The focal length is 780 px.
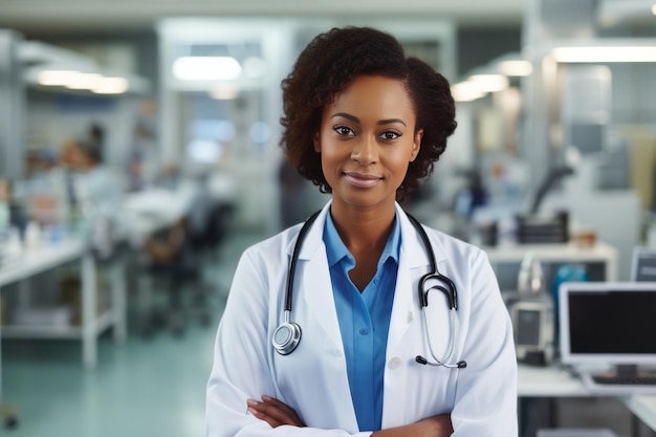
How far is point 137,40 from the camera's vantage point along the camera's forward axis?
43.4ft

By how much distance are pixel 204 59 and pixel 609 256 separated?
9.23 meters

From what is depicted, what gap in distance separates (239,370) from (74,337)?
5.38 m

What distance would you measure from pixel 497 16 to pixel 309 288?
440 inches

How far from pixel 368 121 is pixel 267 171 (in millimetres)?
10580

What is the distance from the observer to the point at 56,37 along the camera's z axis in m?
13.3

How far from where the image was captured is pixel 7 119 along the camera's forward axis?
6.54 meters

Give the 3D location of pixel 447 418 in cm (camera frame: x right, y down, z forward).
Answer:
(24, 40, 156)

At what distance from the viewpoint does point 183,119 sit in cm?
1277

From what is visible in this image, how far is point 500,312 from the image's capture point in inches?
63.9

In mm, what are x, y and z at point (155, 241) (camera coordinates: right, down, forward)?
(-1574, 211, 7145)

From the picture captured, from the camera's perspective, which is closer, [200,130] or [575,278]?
[575,278]

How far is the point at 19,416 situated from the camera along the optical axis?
4551mm

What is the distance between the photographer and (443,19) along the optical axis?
1212 centimetres

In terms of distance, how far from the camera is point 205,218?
7.30 metres

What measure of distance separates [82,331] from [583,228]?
3.67 m

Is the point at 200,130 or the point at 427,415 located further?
the point at 200,130

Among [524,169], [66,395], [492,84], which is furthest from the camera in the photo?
[492,84]

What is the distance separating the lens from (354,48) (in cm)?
151

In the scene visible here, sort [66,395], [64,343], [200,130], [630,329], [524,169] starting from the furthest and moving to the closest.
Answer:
1. [200,130]
2. [524,169]
3. [64,343]
4. [66,395]
5. [630,329]

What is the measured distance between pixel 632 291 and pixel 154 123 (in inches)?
448

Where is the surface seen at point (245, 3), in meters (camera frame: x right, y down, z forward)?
(-1.15, -3.00, 10.91)

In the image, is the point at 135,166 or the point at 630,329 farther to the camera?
the point at 135,166
